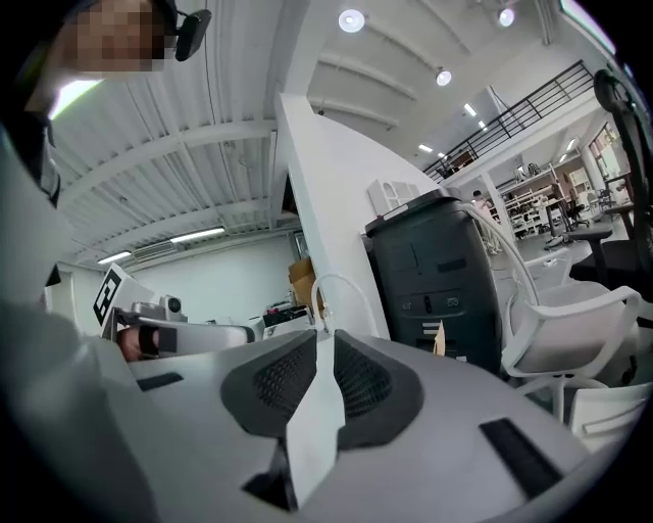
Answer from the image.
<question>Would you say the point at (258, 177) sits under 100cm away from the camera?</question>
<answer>No.</answer>
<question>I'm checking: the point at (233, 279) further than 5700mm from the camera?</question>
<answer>No.</answer>
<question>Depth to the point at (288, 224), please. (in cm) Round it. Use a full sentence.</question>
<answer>In camera coordinates, the point at (288, 224) has a depth of 396cm.</answer>
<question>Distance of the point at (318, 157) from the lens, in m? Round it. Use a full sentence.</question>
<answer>From the viewpoint of this photo, the point at (318, 157) is 0.87m away.</answer>
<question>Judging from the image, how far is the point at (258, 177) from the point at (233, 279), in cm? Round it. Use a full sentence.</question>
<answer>The segment joining the point at (258, 177) and the point at (233, 279) has a length of 283cm.</answer>
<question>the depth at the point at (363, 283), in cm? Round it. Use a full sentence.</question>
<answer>The point at (363, 283) sits 80cm from the camera.</answer>
